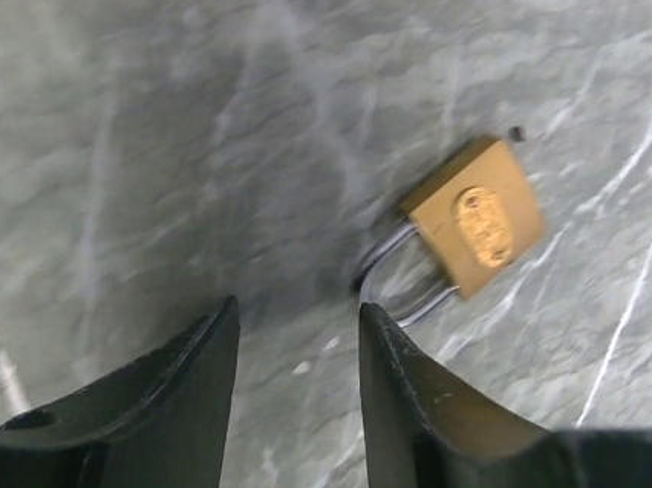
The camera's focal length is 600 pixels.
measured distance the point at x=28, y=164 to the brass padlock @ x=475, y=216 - 11 cm
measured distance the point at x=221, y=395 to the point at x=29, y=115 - 7 cm
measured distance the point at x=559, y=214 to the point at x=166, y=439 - 14 cm
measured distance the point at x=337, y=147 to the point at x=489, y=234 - 5 cm
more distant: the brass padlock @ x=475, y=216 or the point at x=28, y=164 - the brass padlock @ x=475, y=216
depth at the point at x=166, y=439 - 8 cm
